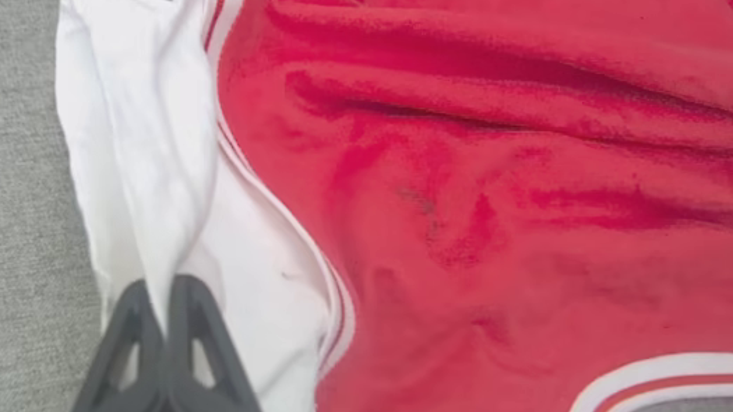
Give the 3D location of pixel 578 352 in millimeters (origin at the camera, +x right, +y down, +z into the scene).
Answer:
(67, 47, 238)

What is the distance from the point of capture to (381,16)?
0.24 metres

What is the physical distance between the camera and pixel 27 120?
198 mm

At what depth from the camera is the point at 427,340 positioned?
20.8 cm

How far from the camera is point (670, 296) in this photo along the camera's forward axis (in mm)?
266

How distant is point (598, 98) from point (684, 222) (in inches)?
2.25

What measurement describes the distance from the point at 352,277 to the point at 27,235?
0.10m

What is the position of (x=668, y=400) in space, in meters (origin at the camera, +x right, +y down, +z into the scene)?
(0.101, 0.066, 0.257)

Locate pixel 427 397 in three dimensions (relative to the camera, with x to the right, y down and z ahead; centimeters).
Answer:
(1.8, 5.6, 20.7)

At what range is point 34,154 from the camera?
193mm

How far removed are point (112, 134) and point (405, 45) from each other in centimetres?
12.5

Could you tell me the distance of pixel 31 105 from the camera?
20.1 cm

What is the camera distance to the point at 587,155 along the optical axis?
0.850ft

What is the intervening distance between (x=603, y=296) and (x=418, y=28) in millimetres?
109

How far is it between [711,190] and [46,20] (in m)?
0.24

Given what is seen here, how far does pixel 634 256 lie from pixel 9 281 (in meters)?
0.20

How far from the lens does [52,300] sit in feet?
0.58

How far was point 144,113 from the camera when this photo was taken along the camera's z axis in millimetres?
155
